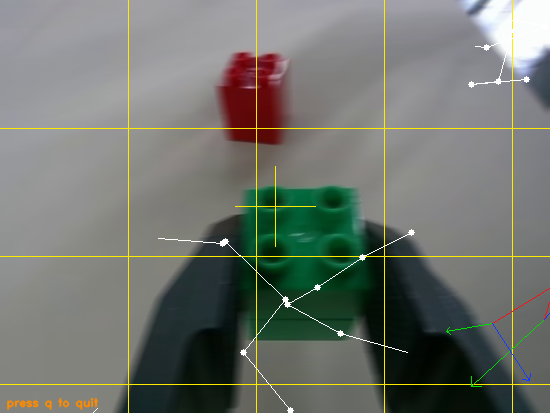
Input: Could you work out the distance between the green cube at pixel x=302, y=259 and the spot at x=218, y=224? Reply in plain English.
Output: approx 2.4 centimetres
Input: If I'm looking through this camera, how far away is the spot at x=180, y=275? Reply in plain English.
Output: Approximately 6.9 centimetres.
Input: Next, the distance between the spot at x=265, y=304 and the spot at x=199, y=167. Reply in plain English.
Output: My estimate is 13.9 centimetres.
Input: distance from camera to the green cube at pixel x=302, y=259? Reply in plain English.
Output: Roughly 8.1 centimetres.
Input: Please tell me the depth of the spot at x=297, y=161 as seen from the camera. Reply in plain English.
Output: It's 20.2 centimetres away.
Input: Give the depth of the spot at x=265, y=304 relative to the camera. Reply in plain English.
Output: The camera is 8.4 centimetres from the spot at x=265, y=304.
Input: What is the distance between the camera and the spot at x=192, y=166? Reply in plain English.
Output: The depth is 20.8 centimetres.
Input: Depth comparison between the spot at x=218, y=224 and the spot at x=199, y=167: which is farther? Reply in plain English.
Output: The more distant is the spot at x=199, y=167.
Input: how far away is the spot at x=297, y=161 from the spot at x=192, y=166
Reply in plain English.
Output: Just about 6.5 centimetres.
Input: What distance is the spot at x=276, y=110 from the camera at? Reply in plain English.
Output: Roughly 19.0 centimetres.
